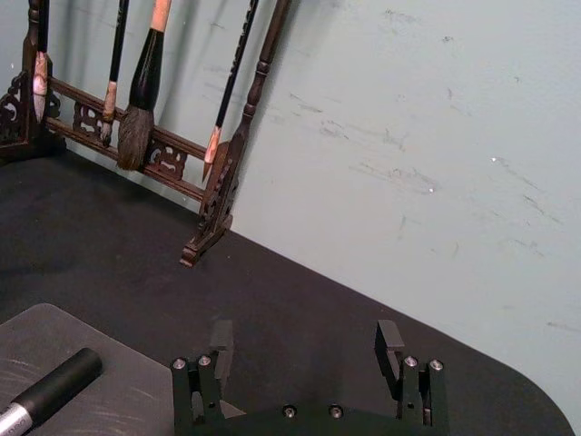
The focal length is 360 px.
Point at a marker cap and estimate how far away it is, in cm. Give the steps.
Pixel: (54, 386)
Opposite edges: (50, 372), (70, 399)
Size in the image = sqrt((70 - 50)^2 + (399 - 372)^2) = 34 px
Actual size ≈ 2.0 cm
Depth = focal length * actual size / size in the image = 360 * 2.0 / 34 = 21.2 cm
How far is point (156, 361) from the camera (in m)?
0.261
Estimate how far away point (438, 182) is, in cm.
36.1
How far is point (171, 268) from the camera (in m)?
0.354
